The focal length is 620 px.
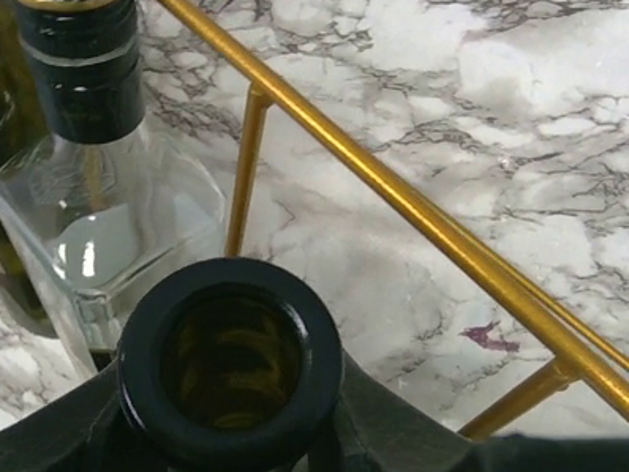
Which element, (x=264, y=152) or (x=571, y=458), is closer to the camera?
(x=571, y=458)

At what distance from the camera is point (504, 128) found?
12.53 inches

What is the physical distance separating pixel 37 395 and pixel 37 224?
0.277 m

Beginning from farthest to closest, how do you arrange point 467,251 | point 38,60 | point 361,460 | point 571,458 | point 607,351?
point 607,351 → point 38,60 → point 467,251 → point 361,460 → point 571,458

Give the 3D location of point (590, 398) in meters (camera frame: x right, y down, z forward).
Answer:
(0.129, 0.077, 0.298)

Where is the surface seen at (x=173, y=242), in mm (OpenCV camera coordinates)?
(-46, 2, 200)

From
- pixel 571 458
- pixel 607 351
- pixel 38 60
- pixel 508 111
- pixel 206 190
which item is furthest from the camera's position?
pixel 508 111

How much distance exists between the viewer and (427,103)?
0.333 metres

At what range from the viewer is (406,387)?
0.328m

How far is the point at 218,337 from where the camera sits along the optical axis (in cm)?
11.5

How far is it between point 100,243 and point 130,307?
27 millimetres

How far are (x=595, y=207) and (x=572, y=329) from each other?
0.058m

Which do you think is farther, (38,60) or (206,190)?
(206,190)

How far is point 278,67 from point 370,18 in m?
0.058

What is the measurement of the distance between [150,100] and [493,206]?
22.2cm

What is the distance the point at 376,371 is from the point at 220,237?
0.153m

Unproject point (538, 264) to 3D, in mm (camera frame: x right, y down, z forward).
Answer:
(108, 14, 309)

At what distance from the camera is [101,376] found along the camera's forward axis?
0.348 feet

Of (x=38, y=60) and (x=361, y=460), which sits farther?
(x=38, y=60)

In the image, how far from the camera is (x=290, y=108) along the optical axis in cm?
13.1

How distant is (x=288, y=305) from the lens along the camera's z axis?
104 mm

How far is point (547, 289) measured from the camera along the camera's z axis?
0.307 metres

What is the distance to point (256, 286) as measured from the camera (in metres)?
0.106
